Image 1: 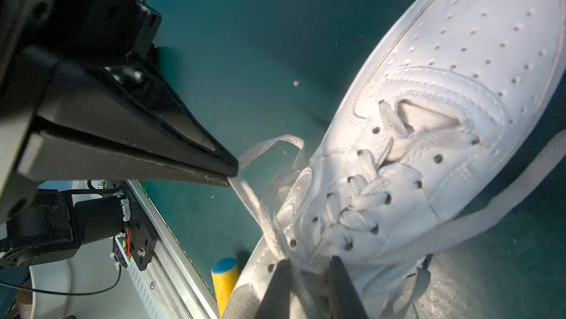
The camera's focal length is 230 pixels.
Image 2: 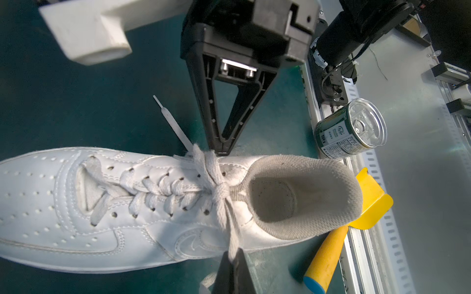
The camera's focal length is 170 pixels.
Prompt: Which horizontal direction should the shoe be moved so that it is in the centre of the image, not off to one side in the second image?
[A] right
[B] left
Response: [A] right

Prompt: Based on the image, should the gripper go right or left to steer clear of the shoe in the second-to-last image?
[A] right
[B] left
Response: [B] left

